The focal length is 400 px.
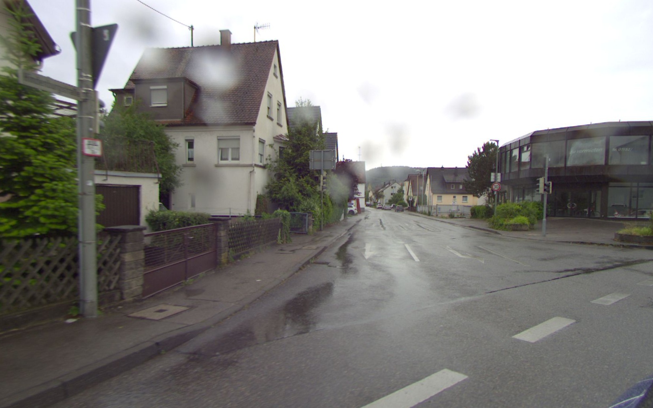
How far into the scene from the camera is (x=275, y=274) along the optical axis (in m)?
8.17

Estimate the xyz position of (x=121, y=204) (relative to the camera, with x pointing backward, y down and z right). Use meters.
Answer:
(-9.80, 0.01, -5.25)

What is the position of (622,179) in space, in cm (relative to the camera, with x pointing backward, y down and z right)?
(-3691, -206, 2599)

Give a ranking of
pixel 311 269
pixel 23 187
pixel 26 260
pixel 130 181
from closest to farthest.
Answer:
pixel 26 260, pixel 23 187, pixel 311 269, pixel 130 181

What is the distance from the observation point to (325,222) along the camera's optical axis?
2501 centimetres

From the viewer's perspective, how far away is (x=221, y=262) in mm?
8879

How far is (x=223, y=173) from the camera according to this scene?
20.7 m

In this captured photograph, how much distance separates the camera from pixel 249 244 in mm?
10949

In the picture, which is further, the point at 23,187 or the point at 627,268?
the point at 627,268

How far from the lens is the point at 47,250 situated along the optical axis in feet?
14.5

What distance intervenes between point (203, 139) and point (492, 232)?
17119mm

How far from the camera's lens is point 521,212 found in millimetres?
26470

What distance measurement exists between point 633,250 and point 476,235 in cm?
667

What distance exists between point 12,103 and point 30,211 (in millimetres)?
1500

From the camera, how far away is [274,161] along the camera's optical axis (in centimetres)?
2426

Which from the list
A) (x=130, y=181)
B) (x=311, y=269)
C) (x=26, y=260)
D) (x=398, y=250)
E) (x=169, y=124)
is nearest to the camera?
(x=26, y=260)

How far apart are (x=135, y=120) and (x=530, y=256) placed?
17172 mm

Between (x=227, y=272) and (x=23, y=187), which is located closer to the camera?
(x=23, y=187)

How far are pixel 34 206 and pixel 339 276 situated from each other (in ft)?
18.7

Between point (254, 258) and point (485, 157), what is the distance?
133 ft

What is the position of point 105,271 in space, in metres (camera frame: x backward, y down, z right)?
(-5.57, 0.95, -3.23)

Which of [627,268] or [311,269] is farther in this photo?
[627,268]

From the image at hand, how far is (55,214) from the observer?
193 inches
